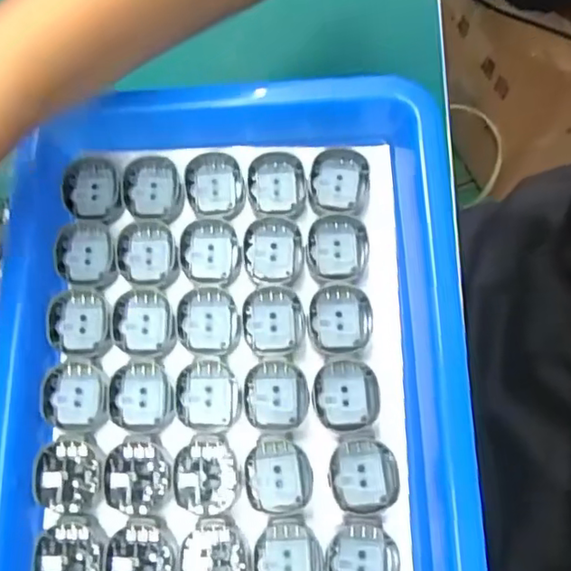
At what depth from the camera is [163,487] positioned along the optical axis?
0.21m

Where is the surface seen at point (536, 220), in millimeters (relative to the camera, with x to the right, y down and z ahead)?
(161, -41, 393)

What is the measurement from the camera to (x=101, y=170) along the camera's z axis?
25.1 cm

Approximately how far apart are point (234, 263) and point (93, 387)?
0.07 metres

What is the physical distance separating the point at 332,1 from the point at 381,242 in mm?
168

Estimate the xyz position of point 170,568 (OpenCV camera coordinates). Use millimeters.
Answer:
(-41, 100, 202)

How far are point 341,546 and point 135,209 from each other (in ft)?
0.51

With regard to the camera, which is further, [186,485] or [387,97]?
[387,97]

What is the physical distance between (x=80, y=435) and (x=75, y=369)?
0.03 meters

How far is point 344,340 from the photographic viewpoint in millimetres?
228

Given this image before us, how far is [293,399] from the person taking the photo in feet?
0.73

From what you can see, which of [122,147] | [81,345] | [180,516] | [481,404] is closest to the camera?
[180,516]

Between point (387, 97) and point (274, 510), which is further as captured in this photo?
point (387, 97)

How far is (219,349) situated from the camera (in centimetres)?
22.8

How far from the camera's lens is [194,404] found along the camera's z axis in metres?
0.22

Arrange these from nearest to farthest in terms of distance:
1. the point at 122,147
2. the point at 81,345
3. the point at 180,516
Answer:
the point at 180,516 < the point at 81,345 < the point at 122,147

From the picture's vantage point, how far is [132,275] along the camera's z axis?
0.777 feet

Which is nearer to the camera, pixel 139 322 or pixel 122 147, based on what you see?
pixel 139 322

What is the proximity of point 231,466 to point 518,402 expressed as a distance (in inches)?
8.10

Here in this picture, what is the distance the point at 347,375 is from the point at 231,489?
6.0 centimetres

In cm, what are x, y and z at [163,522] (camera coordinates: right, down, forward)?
(-4.4, 8.5, 20.7)

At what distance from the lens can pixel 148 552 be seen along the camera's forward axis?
204 millimetres

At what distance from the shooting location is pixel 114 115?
9.56 inches
